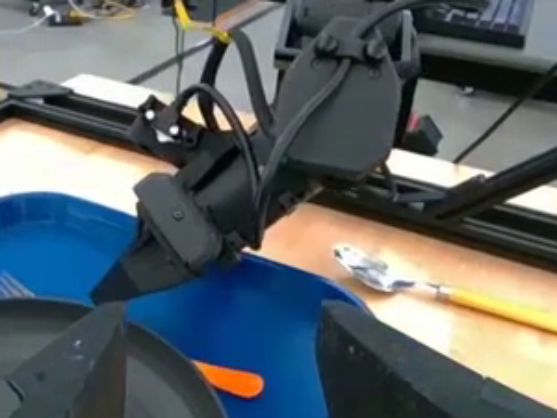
From the lens, pixel (205, 188) is about 0.379m away.
The depth of pixel (446, 379) is 0.077m.
Between pixel (431, 23) and pixel (62, 41), the greater distance from the camera belongs to pixel (62, 41).
Measured point to point, pixel (446, 379) and pixel (62, 41) are 4.310m apart.
Pixel (119, 205) and pixel (25, 177) are 0.113m apart.
The distance from pixel (431, 23) to pixel (205, 188) is 0.692m.
